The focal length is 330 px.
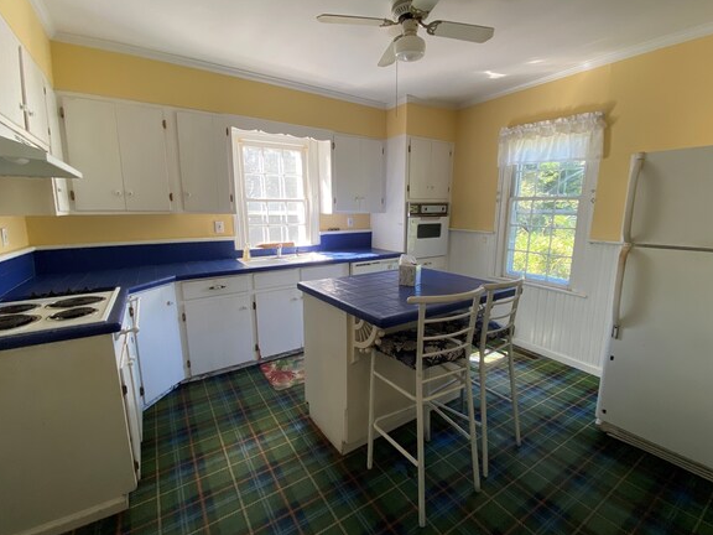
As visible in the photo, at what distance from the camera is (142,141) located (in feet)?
8.43

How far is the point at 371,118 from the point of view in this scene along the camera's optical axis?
12.2ft

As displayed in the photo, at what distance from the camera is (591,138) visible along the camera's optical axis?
259 cm

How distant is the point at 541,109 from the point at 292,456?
3.50 meters

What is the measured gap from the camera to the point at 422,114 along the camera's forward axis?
359 centimetres

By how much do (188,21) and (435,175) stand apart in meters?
2.63

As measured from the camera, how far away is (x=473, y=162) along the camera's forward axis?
365cm

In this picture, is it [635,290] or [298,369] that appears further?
[298,369]

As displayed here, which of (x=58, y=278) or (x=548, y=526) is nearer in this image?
(x=548, y=526)

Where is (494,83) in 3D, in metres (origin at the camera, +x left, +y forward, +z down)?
(-1.35, 3.09, -1.80)

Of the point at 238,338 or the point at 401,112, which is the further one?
the point at 401,112

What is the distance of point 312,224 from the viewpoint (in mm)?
3665

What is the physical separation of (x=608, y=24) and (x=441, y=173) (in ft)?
6.32

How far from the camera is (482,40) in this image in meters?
1.77

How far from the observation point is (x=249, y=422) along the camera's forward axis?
2.25 metres

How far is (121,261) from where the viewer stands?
9.06ft

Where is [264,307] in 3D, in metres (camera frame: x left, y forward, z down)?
(0.82, 2.94, 0.35)

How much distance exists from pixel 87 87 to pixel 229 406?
8.34 feet

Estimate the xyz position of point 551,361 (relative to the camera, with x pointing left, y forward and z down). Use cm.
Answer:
(-186, 305, 88)

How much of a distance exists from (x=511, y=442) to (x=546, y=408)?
538mm

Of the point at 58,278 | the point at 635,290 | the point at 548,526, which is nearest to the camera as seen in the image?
the point at 548,526

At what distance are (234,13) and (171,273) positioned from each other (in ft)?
6.02

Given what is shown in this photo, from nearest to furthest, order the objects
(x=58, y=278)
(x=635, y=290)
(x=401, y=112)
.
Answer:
1. (x=635, y=290)
2. (x=58, y=278)
3. (x=401, y=112)
